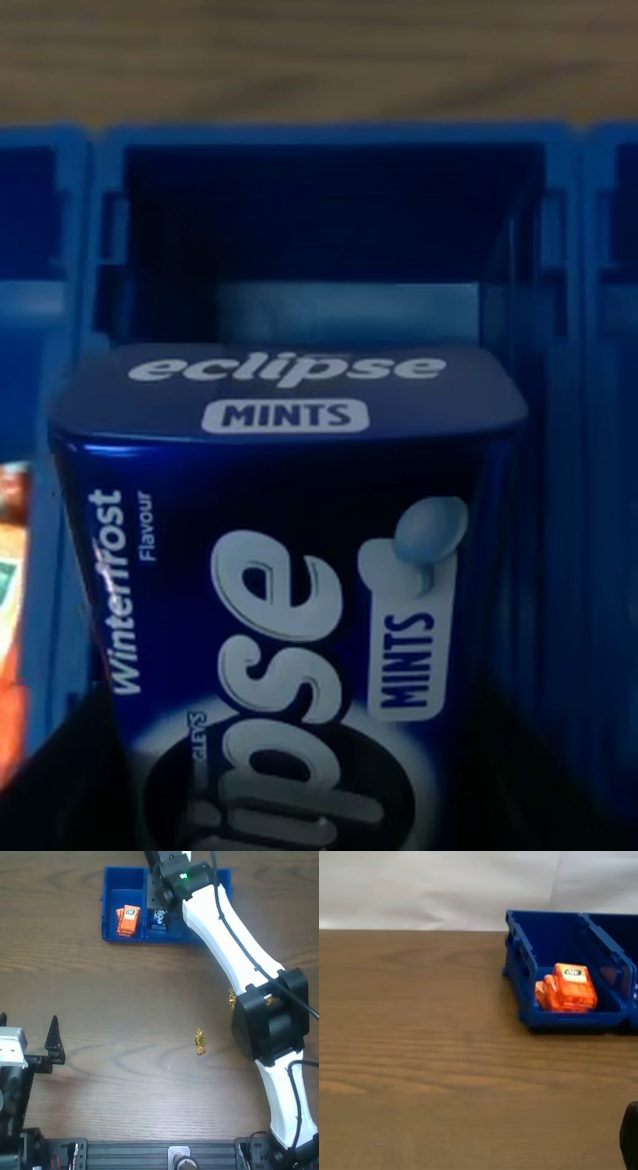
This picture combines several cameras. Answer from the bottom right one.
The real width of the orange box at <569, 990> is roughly 38 mm.
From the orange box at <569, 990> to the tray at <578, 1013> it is 29 mm.
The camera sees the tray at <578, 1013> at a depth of 371 mm.
